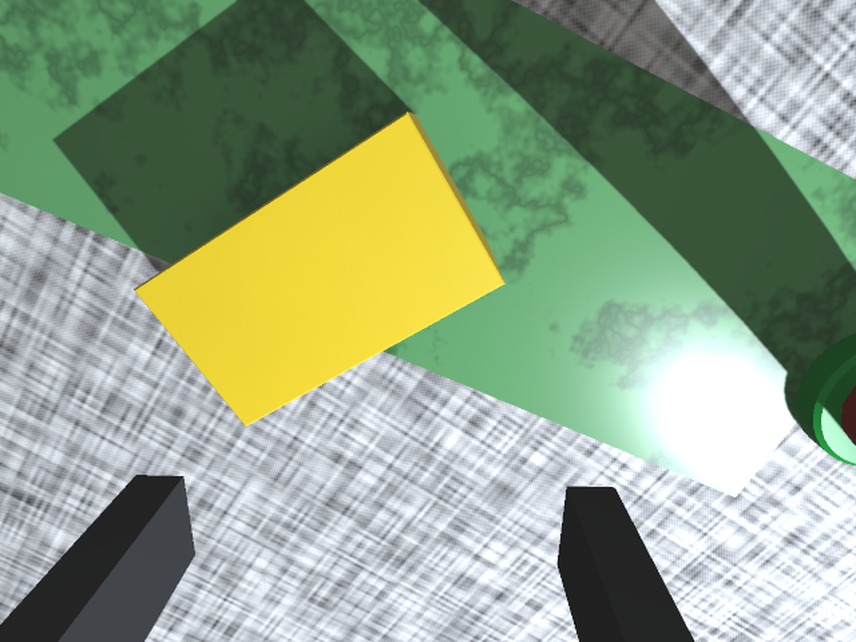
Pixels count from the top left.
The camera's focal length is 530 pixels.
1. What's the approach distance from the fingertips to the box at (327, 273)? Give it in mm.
The approach depth from the fingertips to the box at (327, 273) is about 142 mm.
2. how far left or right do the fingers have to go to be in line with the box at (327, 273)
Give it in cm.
In the left-right direction, the box at (327, 273) is displaced from the claw by 4 cm left.
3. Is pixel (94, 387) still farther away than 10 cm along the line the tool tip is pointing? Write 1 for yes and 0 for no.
1
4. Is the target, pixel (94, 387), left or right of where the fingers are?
Relative to my fingers, pixel (94, 387) is on my left.
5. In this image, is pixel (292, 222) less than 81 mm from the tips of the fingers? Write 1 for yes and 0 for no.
0
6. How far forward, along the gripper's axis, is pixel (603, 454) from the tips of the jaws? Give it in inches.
The fingertips would draw level with pixel (603, 454) after a forward move of 9 in.
